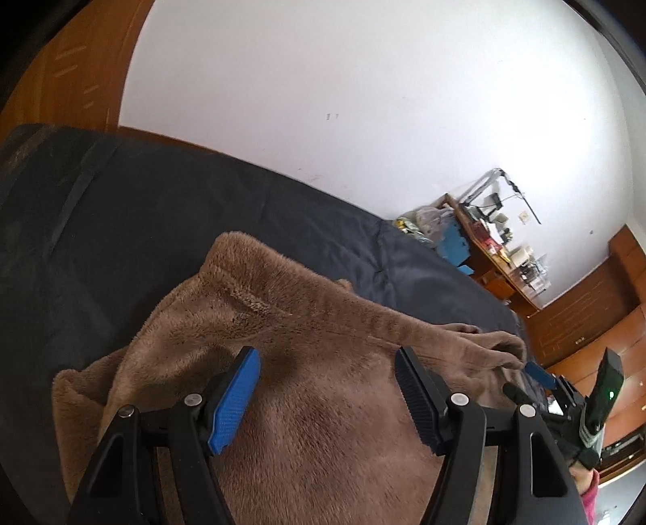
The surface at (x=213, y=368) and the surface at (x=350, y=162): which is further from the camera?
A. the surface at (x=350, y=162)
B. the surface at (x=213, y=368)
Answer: A
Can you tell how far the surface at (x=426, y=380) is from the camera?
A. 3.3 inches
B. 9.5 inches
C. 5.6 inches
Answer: A
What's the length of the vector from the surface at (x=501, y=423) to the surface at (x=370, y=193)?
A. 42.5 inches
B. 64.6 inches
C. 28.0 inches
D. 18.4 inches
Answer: B
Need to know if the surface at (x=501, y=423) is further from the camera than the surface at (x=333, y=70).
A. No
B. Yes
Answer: A
